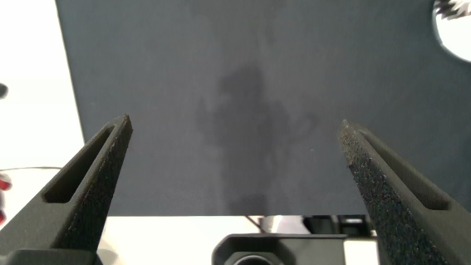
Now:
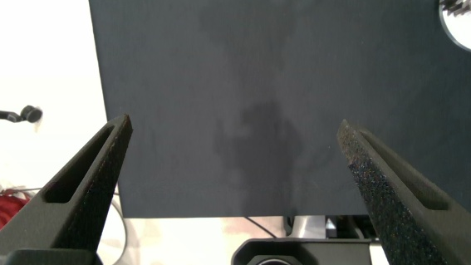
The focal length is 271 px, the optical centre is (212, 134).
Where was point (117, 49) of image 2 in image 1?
[88, 36]
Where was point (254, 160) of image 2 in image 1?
[237, 161]
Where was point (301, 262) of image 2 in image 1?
[279, 258]
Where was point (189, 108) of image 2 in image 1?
[169, 105]
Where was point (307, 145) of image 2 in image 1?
[291, 147]
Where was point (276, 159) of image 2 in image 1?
[259, 160]
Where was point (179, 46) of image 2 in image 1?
[159, 37]
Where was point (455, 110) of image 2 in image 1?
[438, 116]
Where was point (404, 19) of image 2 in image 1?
[397, 20]
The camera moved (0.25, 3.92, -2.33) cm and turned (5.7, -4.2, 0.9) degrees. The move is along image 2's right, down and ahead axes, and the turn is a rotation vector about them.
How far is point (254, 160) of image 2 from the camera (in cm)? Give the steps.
Match in image 1: (237, 161)
Lens distortion: small
Without the rotation = (237, 161) rotated by (-5.7, 4.2, -0.9) degrees = (258, 188)
Parallax in y = 188 − 160 = 28 px
Pixels from centre = 188 − 134 = 54 px
Depth = (focal length × move down − pixels from centre × move ahead) ÷ parallax = (271 × 3.92 − 54 × (-2.33)) ÷ 28 = (1062.32 − (-125.82)) ÷ 28 = 1188.14 ÷ 28 = 42.4 cm
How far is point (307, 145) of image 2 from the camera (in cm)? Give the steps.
Match in image 1: (291, 147)
Lens distortion: small
Without the rotation = (291, 147) rotated by (-5.7, 4.2, -0.9) degrees = (314, 173)
Parallax in y = 173 − 145 = 28 px
Pixels from centre = 173 − 134 = 39 px
Depth = (focal length × move down − pixels from centre × move ahead) ÷ parallax = (271 × 3.92 − 39 × (-2.33)) ÷ 28 = (1062.32 − (-90.87)) ÷ 28 = 1153.19 ÷ 28 = 41.2 cm
